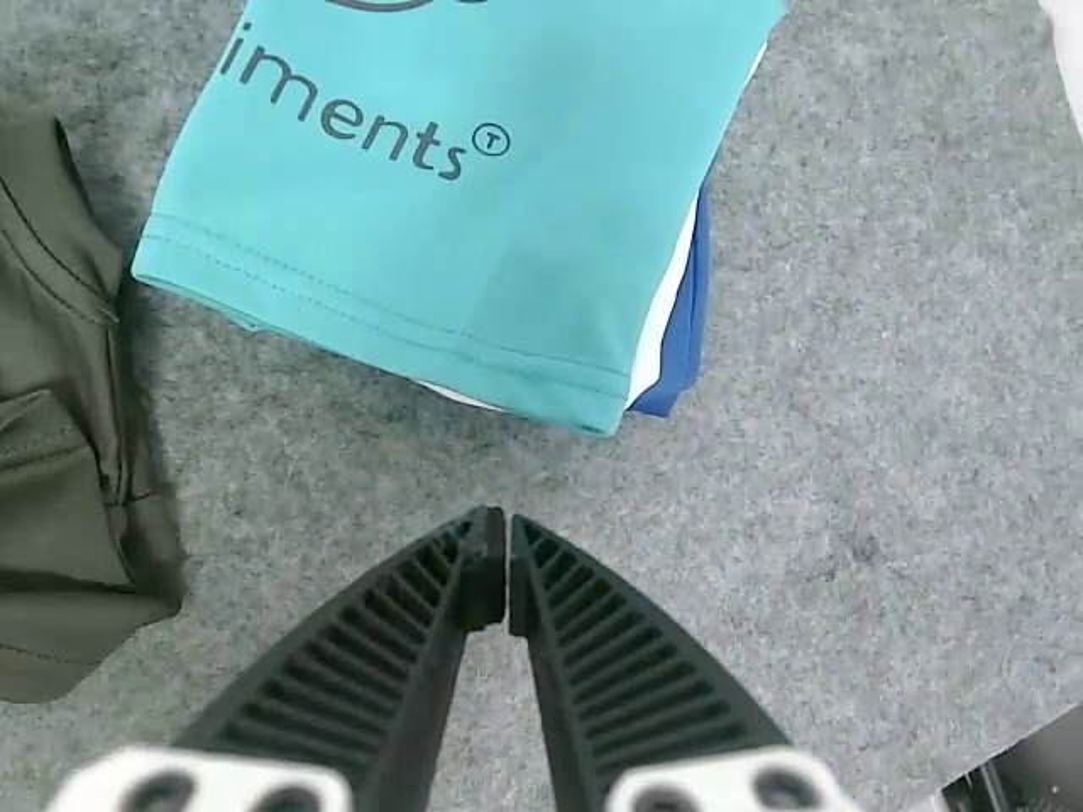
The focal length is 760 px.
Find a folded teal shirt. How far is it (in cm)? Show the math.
Position in the image: (491, 203)
Edges: (199, 100), (709, 222)
Size in pixels = √((709 − 199)² + (222 − 100)²) = 524 px
Actual size ≈ 16.9 cm
Distance = focal length × actual size / size in pixels = 760 × 16.9 / 524 = 24.5 cm
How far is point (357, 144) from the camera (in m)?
0.224
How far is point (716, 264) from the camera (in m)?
0.311
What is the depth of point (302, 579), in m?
0.252
